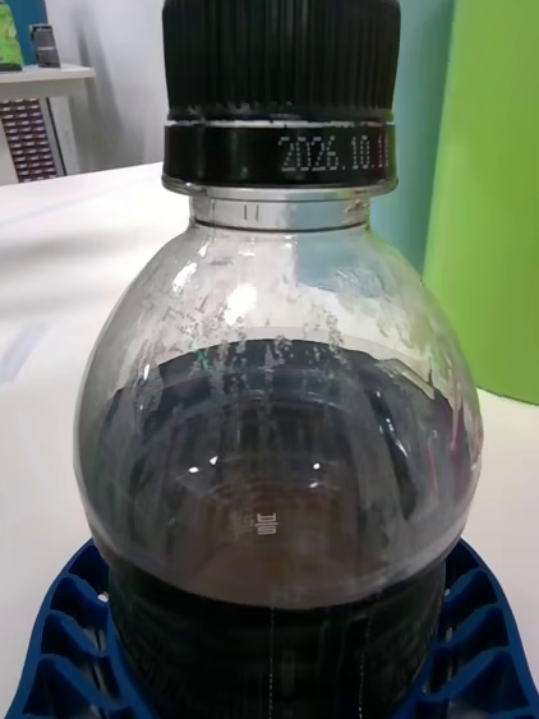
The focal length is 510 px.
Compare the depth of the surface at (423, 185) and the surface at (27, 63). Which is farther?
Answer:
the surface at (27, 63)
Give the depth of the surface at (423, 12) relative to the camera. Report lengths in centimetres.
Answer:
30.4 cm
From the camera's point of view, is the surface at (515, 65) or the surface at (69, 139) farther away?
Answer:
the surface at (69, 139)
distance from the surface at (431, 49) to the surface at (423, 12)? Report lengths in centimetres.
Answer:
2.2 cm
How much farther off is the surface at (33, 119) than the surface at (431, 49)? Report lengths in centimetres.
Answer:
229.4 cm
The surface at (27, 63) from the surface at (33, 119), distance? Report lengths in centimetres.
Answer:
127.4 cm
